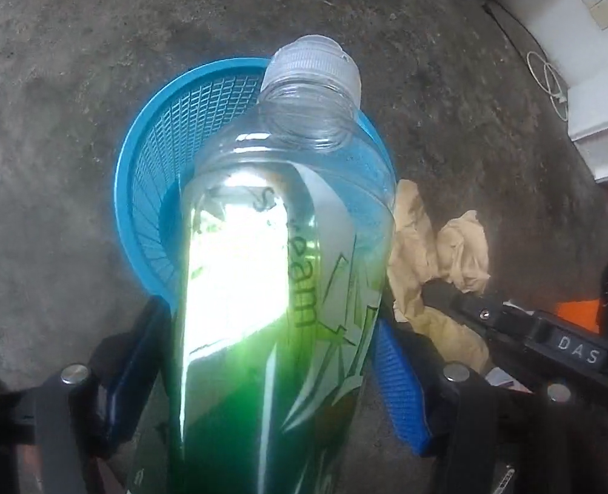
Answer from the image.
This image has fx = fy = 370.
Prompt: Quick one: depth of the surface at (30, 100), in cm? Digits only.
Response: 38.8

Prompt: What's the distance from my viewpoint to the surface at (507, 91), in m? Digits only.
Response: 0.814

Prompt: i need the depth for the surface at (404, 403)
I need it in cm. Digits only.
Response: 8.2

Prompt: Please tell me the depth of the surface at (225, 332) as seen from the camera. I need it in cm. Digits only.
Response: 8.0

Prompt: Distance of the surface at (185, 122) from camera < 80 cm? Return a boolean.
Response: True

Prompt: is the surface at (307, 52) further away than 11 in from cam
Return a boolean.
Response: False

